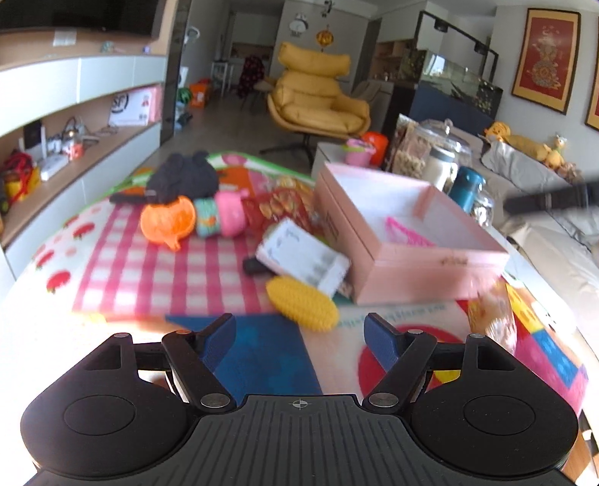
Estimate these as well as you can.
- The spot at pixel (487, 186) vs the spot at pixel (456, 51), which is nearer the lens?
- The spot at pixel (487, 186).
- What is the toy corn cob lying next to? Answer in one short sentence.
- The toy corn cob is lying next to a white packet.
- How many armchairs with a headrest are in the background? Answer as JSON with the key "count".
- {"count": 1}
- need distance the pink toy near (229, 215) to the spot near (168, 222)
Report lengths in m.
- 0.06 meters.
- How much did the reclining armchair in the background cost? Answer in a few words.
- Can't tell from the photo.
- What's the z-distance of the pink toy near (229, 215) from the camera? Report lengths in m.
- 0.29 meters.
